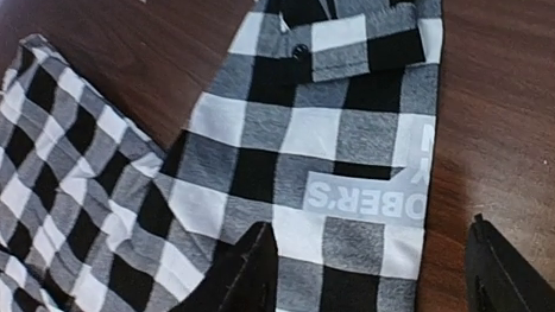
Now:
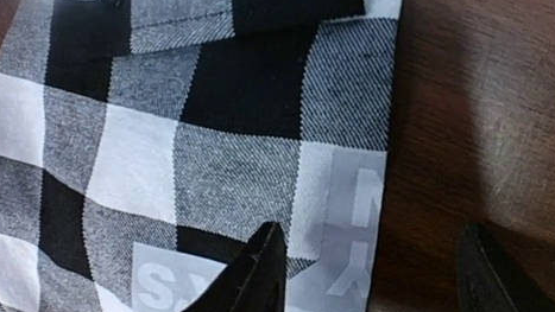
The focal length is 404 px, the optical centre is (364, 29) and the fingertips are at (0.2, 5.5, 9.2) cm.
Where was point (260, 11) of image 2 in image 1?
[380, 61]
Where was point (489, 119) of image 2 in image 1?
[478, 103]
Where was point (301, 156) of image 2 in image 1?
[399, 120]
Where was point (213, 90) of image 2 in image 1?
[358, 95]
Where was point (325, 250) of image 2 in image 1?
[409, 162]
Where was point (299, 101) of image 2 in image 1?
[399, 96]
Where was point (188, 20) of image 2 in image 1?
[345, 66]
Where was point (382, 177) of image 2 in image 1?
[434, 128]
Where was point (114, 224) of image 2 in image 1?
[299, 163]
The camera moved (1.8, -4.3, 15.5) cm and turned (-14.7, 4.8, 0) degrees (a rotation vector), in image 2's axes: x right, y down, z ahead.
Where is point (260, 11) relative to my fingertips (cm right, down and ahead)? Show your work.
Match in image 1: (380, 61)
Lens distortion: small
Without the rotation = (380, 61) rotated by (14.7, -4.8, 0) degrees = (346, -44)
Shift in x = 346 - 260 = 86 px
Pixels from centre = 346 - 364 = -18 px
Depth = (focal length * move right - pixels from centre * move ahead) / shift = (404 * 1.8 - (-18) * 15.5) / 86 = (727.2 - (-279)) / 86 = 1006.2 / 86 = 11.7 cm
Right of the camera = (x - centre x) * depth / focal length = (260 - 364) * 11.7 / 404 = -3.0 cm
Down from the camera = (y - centre y) * depth / focal length = (11 - 29) * 11.7 / 404 = -0.5 cm
From the fingertips = (right, down, depth) - fingertips = (-3.0, -0.5, 11.7) - (0.2, 5.5, 9.2) = (-3.2, -6.0, 2.5) cm
Would the fingertips close on that exact spot? no
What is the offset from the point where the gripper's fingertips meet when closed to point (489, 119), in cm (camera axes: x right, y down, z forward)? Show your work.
Match in image 1: (478, 103)
Lens distortion: small
Without the rotation = (478, 103) rotated by (14.7, -4.8, 0) degrees = (441, -2)
Shift in y = -2 - 119 = -121 px
Pixels from centre = -2 - 29 = -31 px
Depth = (focal length * move down - pixels from centre * move ahead) / shift = (404 * (-4.3) - (-31) * 15.5) / (-121) = (-1737.2 - (-480.5)) / (-121) = -1256.7 / (-121) = 10.4 cm
Right of the camera ~ 3.4 cm
Down from the camera ~ 2.4 cm
From the fingertips = (right, down, depth) - fingertips = (3.4, 2.4, 10.4) - (0.2, 5.5, 9.2) = (3.2, -3.1, 1.2) cm
Would the fingertips close on that exact spot? no
